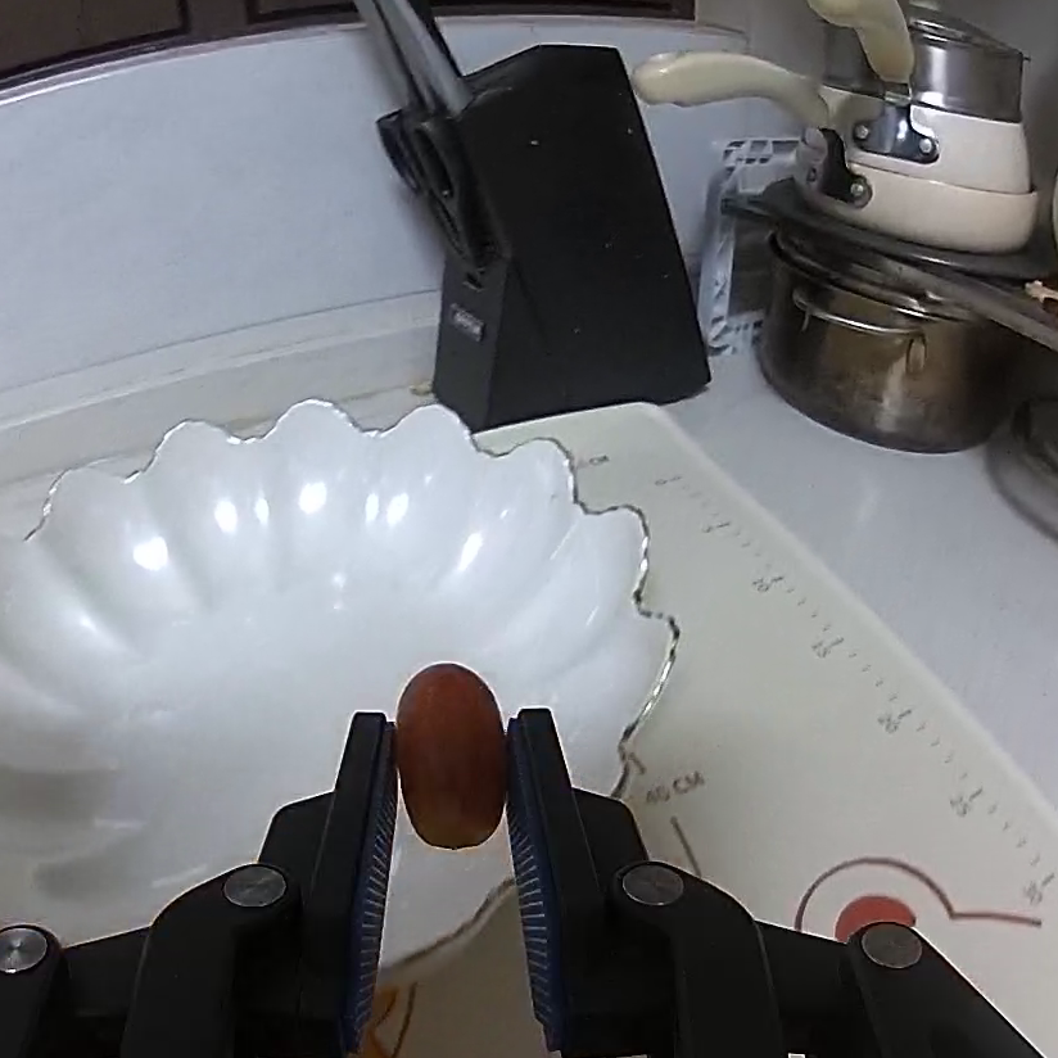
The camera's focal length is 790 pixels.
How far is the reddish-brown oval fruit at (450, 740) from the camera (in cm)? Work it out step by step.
Actual size ≈ 3.0 cm
Edge pixels: (450, 664), (450, 848)
Size in pixels = 848 - 664 = 184 px
Depth = focal length · actual size / size in pixels = 790 · 3.0 / 184 = 12.9 cm
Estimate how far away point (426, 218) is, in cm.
50.6
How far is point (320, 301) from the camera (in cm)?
51.3
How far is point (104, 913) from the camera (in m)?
0.217
